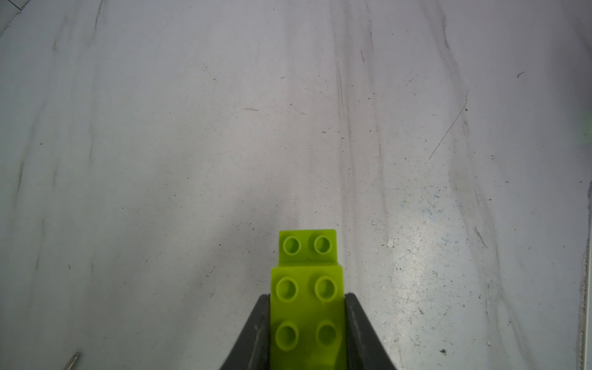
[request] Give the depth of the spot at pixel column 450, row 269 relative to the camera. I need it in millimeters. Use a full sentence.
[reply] The range from the camera to the spot at pixel column 450, row 269 is 185 mm.
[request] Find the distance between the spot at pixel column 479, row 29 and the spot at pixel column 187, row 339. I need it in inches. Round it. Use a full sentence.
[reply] The estimated distance from the spot at pixel column 187, row 339 to the spot at pixel column 479, row 29 is 16 in.
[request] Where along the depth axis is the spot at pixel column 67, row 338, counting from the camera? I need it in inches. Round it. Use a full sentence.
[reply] From where the picture was taken, the spot at pixel column 67, row 338 is about 6 in away.
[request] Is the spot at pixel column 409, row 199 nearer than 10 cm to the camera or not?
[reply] No
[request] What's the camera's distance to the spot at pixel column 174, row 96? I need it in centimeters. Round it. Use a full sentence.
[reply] The distance from the camera to the spot at pixel column 174, row 96 is 20 cm.
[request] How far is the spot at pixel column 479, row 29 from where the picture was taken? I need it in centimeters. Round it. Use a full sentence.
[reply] In this image, the depth of the spot at pixel column 479, row 29 is roughly 23 cm.
